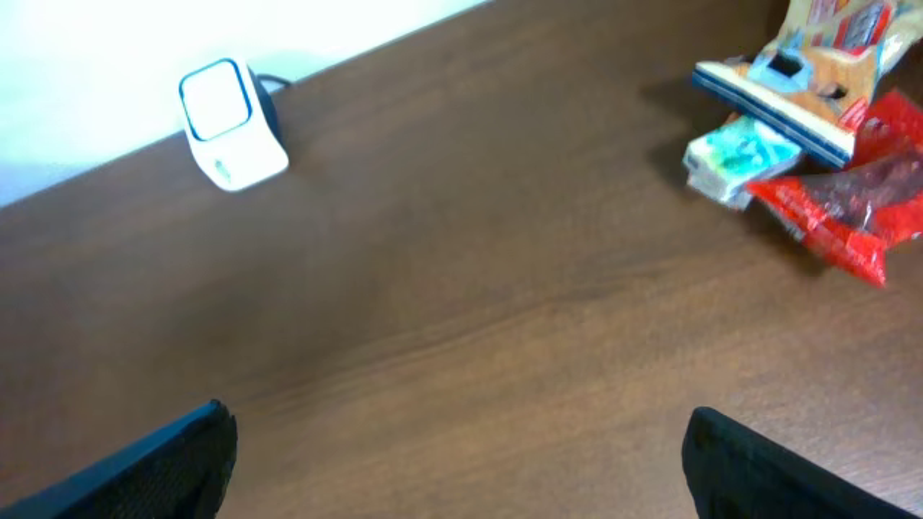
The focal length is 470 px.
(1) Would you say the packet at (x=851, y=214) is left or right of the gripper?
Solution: For the packet at (x=851, y=214), it's right.
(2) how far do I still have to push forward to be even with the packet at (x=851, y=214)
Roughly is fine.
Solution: 0.24 m from the fingertips.
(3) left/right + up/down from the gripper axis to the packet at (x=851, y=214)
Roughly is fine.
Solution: It's 0.28 m right and 0.04 m down.
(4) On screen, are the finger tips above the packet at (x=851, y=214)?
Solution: No.
